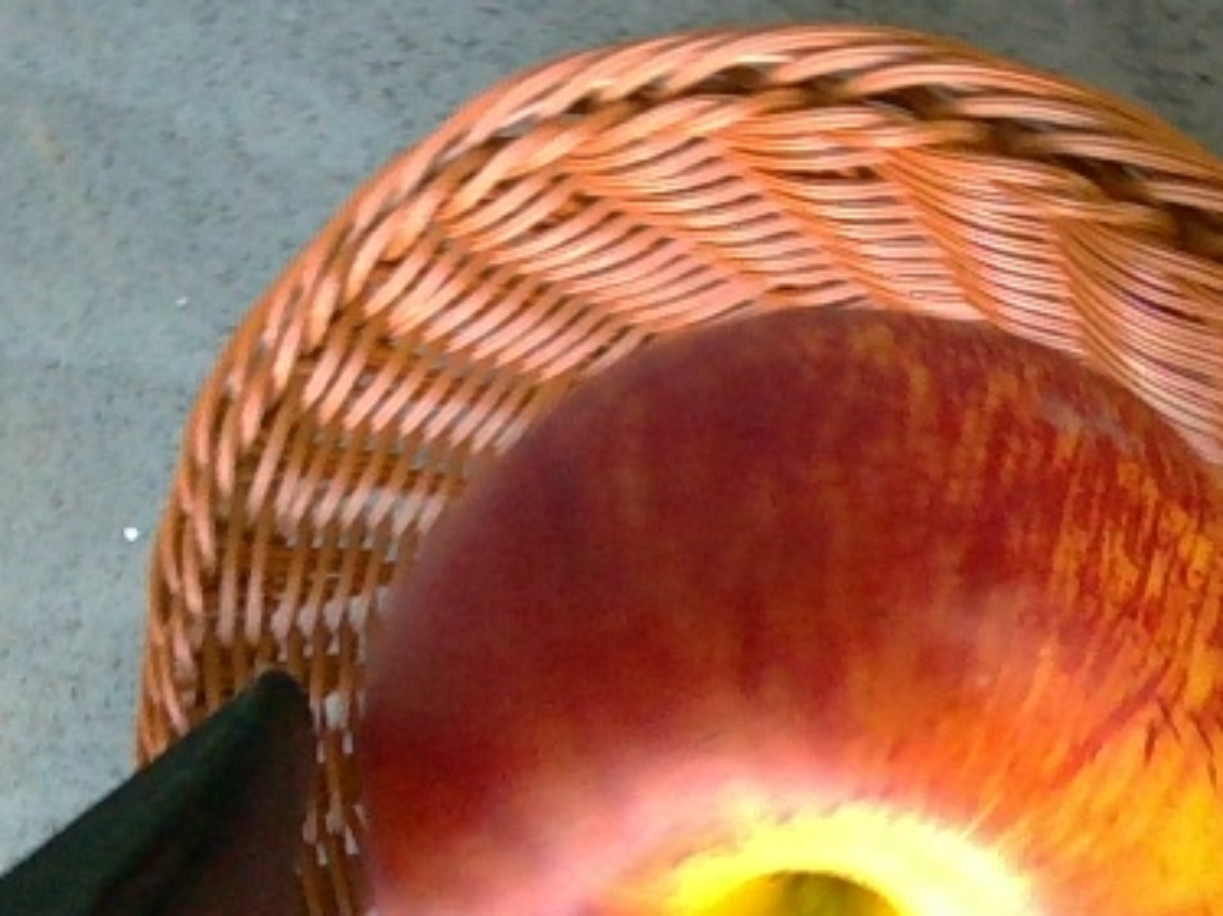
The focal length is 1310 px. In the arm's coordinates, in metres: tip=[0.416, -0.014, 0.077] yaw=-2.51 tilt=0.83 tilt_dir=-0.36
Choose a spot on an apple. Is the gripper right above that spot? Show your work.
Apple: pixel (869, 787)
Spot straight below the gripper: (802, 719)
Error right in the picture: about 0.013 m
Error up in the picture: about -0.002 m
Picture right, in the arm's axes = (cos(yaw), sin(yaw)) = (cos(-2.51), sin(-2.51)) = (-0.807, -0.590)
Picture up, in the arm's axes = (-sin(yaw), cos(yaw)) = (0.590, -0.807)
Move = error right * picture right + error up * picture up = 0.013 * (-0.807, -0.590) + (-0.002) * (0.590, -0.807) = (-0.012, -0.006) m
Goal = tip + move = (0.416, -0.014) + (-0.012, -0.006) = (0.404, -0.020) m
Length of the move = sqrt((-0.012)^2 + (-0.006)^2) = 0.013 m
Lined up (within 0.02 m)? 0.013 < 0.02, so yes
